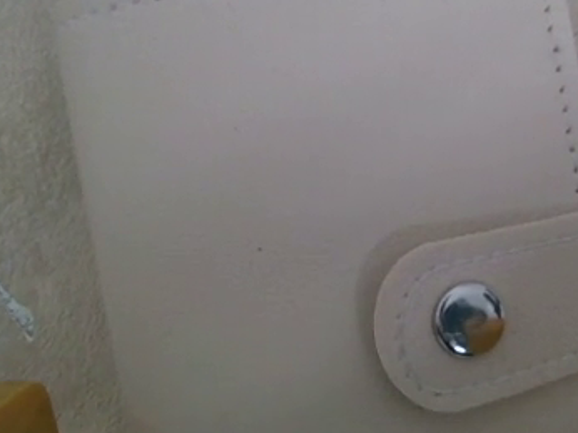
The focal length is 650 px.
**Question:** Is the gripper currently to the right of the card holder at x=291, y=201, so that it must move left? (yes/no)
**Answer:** Yes.

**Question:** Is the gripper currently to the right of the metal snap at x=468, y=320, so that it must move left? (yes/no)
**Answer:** No.

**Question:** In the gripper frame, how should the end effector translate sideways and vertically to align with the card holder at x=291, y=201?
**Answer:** Left by 0.011 m and up by 0.030 m.

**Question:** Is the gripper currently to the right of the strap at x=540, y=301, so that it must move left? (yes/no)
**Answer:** No.

